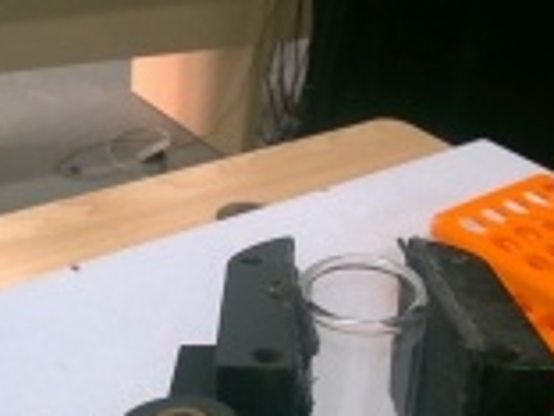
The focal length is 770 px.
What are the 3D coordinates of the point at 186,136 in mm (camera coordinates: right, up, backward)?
(-250, 192, -2170)

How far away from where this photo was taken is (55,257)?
0.473 meters

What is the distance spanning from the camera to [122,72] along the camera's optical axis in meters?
2.514

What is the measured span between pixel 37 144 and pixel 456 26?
3.692 feet

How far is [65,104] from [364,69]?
41.61 inches

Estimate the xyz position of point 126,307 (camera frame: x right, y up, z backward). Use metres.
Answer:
(-0.081, -0.053, -0.408)

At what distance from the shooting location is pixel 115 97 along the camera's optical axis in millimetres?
2356

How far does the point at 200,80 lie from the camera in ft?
6.892

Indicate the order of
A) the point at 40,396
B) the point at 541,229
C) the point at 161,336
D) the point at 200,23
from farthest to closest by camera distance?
the point at 200,23, the point at 541,229, the point at 161,336, the point at 40,396

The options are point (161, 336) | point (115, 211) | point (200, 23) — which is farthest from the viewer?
point (200, 23)

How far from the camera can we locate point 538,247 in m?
0.427

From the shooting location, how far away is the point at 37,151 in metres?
1.989

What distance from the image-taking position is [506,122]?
4.514 feet

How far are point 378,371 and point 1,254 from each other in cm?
42.0

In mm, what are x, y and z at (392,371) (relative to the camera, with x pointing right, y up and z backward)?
(14, -20, -92)

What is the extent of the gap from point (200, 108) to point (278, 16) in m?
0.375

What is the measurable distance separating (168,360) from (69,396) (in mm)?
53

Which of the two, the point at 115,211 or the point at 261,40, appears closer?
the point at 115,211

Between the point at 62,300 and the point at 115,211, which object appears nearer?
the point at 62,300

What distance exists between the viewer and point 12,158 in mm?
1934

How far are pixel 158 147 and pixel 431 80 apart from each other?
849 millimetres

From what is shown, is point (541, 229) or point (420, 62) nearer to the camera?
point (541, 229)

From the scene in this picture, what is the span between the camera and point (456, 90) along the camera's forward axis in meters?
1.463
